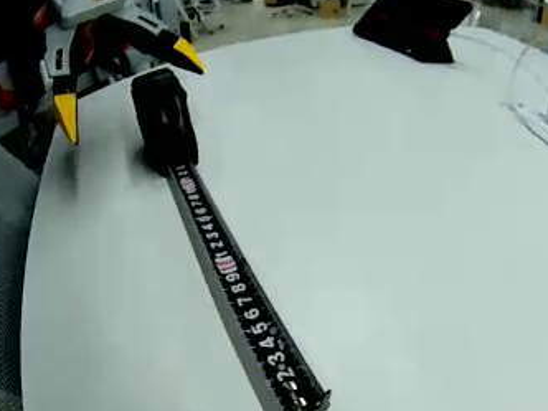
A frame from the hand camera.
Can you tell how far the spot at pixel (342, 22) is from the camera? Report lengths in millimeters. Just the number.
3433
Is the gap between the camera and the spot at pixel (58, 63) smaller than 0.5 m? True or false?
true
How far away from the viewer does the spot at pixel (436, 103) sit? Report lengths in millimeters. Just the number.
394
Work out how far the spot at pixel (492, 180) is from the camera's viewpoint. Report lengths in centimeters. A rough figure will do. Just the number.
27
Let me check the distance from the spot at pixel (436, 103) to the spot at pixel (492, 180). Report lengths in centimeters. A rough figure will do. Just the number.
16
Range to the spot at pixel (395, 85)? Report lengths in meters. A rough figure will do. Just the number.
0.44
